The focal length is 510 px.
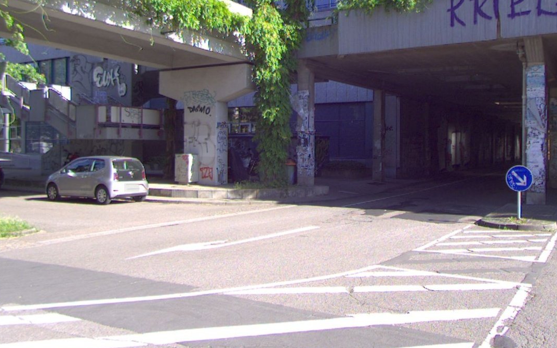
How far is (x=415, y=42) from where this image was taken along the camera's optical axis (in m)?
15.9

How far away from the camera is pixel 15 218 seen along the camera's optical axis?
12801 mm

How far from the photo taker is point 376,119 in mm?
25902

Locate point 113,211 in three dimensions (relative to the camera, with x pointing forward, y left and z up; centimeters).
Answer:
(1448, 451, -96)

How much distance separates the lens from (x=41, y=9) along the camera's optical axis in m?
12.1

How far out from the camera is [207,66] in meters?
19.3

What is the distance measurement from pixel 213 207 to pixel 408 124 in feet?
59.8

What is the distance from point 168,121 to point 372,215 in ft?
38.3

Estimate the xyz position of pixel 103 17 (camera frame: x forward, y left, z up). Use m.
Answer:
(13.36, 4.50, 3.90)

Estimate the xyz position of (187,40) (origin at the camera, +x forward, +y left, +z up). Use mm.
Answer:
(15945, 2814, 3996)

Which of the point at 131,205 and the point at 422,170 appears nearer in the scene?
the point at 131,205

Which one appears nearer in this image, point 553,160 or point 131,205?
point 131,205

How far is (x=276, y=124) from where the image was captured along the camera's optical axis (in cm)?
1826

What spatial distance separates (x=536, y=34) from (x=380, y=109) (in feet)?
39.1

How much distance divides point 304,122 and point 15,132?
31.8 metres

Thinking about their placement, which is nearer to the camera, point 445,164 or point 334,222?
point 334,222

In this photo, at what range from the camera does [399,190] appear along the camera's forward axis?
22342 mm

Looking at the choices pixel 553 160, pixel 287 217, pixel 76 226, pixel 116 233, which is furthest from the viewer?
pixel 553 160

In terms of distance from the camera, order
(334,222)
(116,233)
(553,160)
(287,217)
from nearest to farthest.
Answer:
(116,233) < (334,222) < (287,217) < (553,160)

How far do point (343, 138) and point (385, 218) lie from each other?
17.7 meters

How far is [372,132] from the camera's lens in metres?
26.1

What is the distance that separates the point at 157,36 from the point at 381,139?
1732cm

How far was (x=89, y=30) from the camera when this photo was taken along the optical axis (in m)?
16.5
